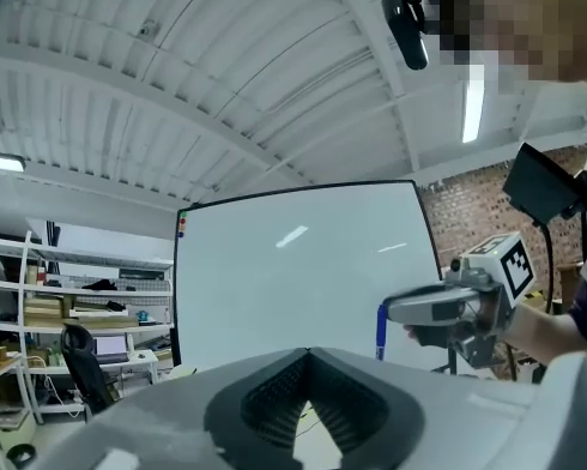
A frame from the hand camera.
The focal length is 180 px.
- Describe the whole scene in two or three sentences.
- A wide-angle view shows an indoor workspace with a large dark-framed whiteboard in the middle and a white ribbed ceiling above. Cluttered shelves and a dark chair are on the left, while a brick wall and a person's arm beside a handheld gripper-like device are on the right. Dark gripper jaws fill the bottom of the view.
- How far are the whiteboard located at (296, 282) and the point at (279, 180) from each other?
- 207.2 cm
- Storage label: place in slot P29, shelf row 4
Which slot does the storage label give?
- The label gives slot P29.
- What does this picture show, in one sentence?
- It shows a workshop-like room seen from a gripper's camera, with a big board, storage shelves and another gripper-like device holding something blue.
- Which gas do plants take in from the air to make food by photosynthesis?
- Plants take in carbon dioxide.
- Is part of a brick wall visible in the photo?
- Yes, on the right.
